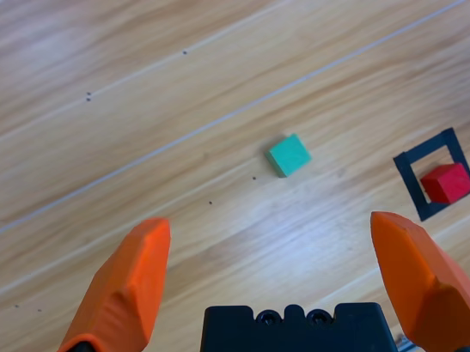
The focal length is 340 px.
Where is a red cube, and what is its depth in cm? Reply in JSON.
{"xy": [448, 182], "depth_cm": 44.3}
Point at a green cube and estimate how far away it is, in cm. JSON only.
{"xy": [288, 156], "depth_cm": 41.8}
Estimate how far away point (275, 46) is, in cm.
44.8
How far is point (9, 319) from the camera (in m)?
0.429
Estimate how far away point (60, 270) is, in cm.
43.3
